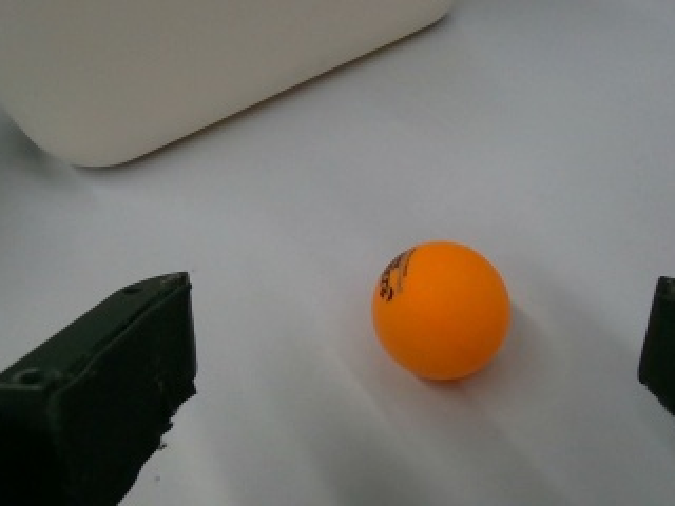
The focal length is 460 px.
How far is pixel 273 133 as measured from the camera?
0.744 feet

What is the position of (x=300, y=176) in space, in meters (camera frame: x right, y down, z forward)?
(-0.016, -0.034, 0.206)

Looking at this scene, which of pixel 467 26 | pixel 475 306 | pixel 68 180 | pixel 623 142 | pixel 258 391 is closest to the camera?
pixel 475 306

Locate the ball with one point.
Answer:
(439,308)

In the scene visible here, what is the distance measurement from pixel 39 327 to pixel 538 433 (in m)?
0.174

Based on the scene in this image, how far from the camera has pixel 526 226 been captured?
6.86 inches

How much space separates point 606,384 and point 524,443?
0.108 feet

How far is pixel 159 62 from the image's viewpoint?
0.190 metres

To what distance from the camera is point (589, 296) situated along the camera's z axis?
0.501ft

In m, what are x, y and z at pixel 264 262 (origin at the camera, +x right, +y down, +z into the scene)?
(-0.027, 0.004, 0.179)

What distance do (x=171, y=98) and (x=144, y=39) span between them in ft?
0.087

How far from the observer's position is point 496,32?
0.264 meters

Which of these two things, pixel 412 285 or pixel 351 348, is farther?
pixel 351 348

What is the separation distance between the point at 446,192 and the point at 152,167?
0.136 metres

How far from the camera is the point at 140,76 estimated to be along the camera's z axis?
0.190 metres

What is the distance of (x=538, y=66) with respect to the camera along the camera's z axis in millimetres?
239

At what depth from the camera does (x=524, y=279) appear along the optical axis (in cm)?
16.0

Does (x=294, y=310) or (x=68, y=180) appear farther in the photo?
(x=68, y=180)
